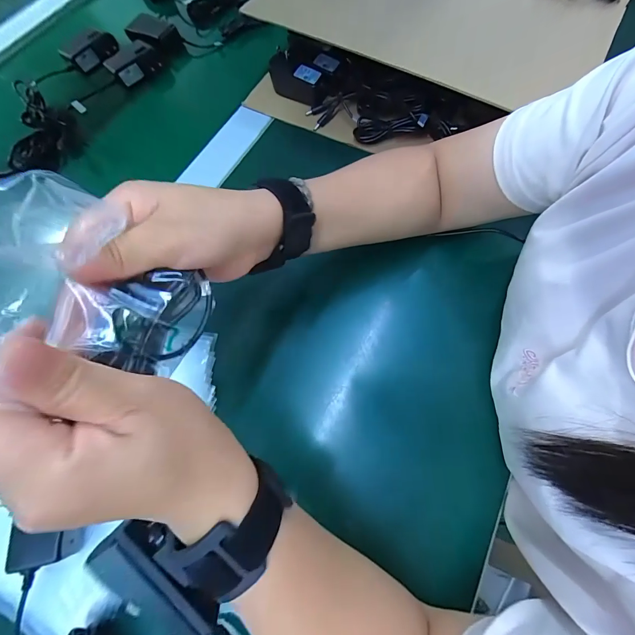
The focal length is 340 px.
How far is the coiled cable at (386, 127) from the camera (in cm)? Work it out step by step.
Edge pixels: (352, 132), (427, 123)
Physical span ≈ 9.2 cm
Apparent span = √((427 − 352)² + (132 − 123)²) = 76 px
Depth = focal length × physical span / apparent span = 340 × 9.2 / 76 = 41.2 cm
